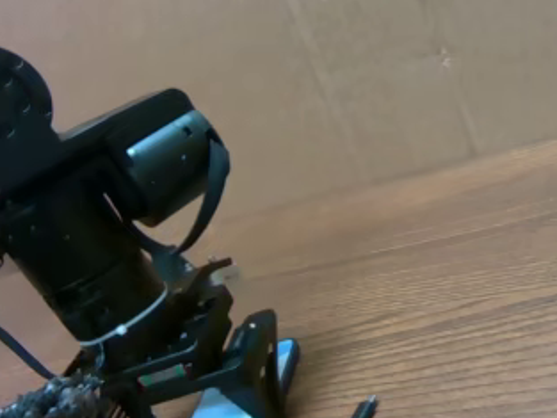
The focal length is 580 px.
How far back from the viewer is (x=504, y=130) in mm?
585

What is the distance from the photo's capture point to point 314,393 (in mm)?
408

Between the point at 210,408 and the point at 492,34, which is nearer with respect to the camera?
the point at 210,408

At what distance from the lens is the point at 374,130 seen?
2.155 ft

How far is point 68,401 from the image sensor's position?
9.3 cm

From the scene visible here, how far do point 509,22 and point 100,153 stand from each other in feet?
1.329

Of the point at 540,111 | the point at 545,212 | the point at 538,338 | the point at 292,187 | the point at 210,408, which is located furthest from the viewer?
the point at 292,187

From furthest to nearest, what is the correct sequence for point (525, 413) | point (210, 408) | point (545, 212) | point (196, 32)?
point (196, 32)
point (545, 212)
point (210, 408)
point (525, 413)

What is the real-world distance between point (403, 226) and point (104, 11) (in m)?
0.460

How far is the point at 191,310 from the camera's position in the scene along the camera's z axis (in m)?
0.360

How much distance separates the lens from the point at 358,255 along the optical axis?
55.5 cm

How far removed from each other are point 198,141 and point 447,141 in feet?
1.179

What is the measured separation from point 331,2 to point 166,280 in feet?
1.246

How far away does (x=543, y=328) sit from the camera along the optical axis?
0.346 metres

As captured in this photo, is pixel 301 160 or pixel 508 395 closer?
pixel 508 395

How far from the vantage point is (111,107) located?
81.9 cm

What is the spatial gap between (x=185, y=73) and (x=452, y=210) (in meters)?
0.381

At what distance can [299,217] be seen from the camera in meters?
0.710

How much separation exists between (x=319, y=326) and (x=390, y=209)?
18.2cm

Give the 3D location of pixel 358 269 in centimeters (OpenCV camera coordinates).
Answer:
(7.5, 5.6, 53.1)

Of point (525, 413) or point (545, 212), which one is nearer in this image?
point (525, 413)

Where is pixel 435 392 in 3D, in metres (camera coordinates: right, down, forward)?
(0.098, 0.115, 0.350)

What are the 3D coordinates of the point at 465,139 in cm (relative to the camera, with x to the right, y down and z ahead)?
(20.5, -7.6, 61.0)
